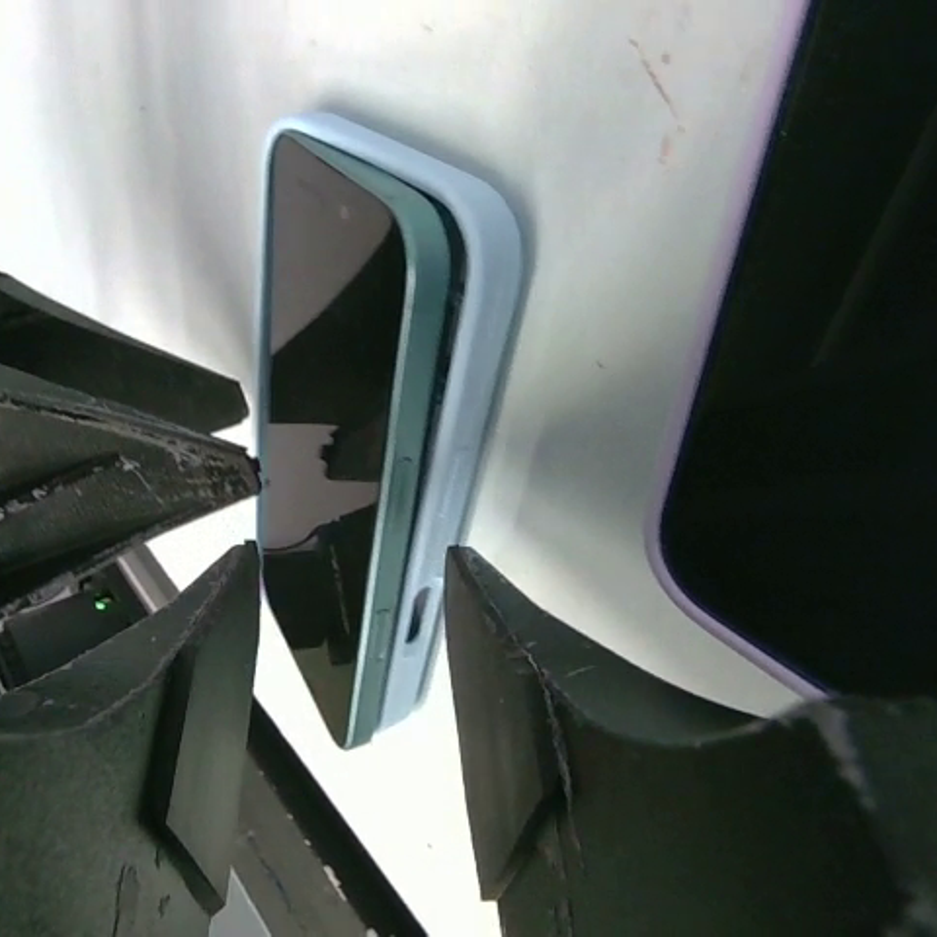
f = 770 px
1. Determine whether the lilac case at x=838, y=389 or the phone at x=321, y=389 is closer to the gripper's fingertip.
the phone
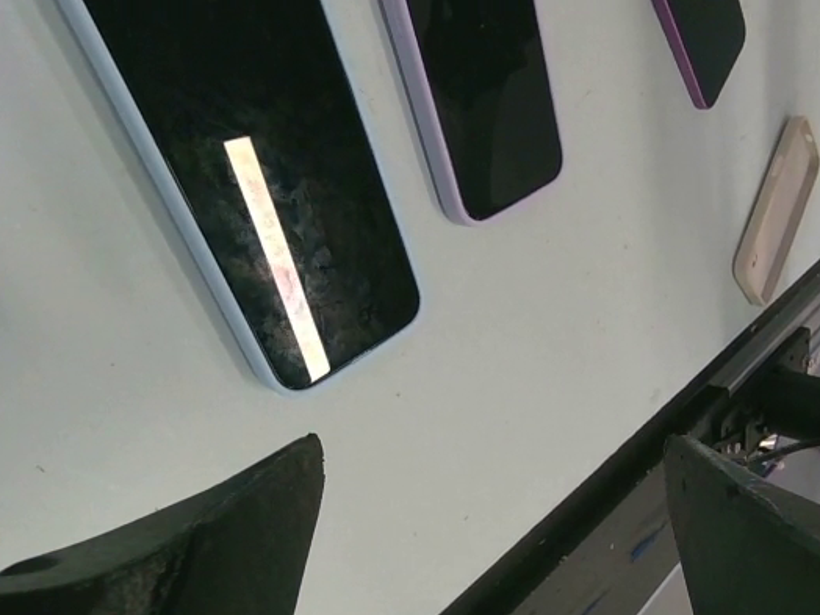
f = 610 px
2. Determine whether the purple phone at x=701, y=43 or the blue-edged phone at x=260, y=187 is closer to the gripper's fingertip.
the blue-edged phone
